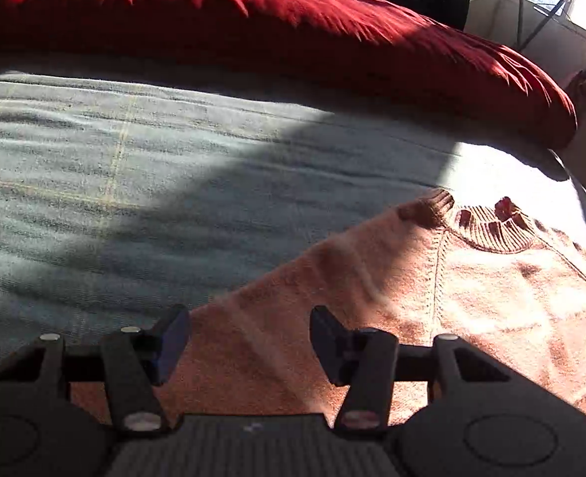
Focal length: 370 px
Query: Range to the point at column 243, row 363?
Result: 19.1 centimetres
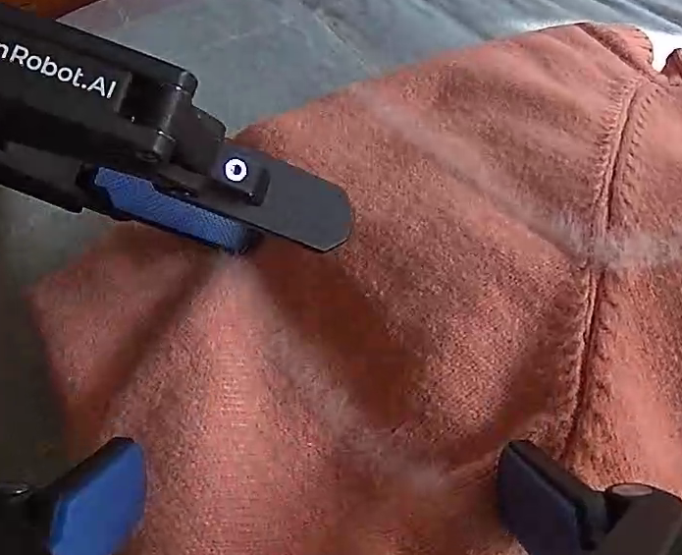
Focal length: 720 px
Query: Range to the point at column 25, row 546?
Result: 7.6 centimetres
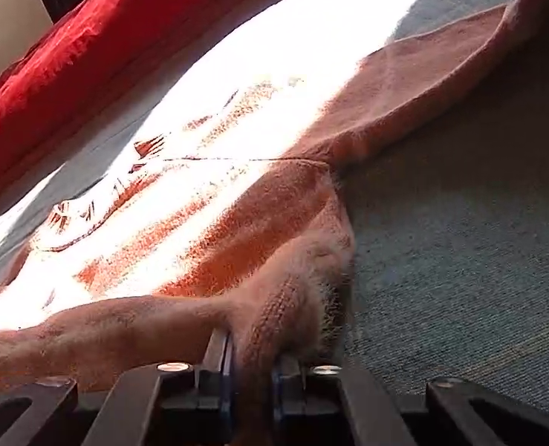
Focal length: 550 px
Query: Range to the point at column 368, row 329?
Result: 25.8 centimetres
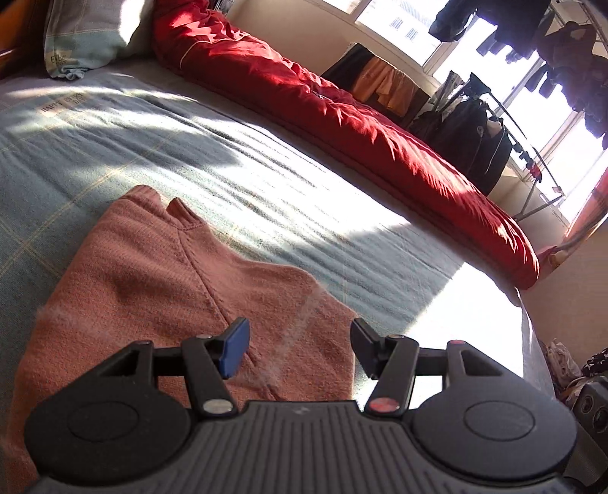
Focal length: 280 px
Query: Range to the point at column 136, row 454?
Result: 4.0 centimetres
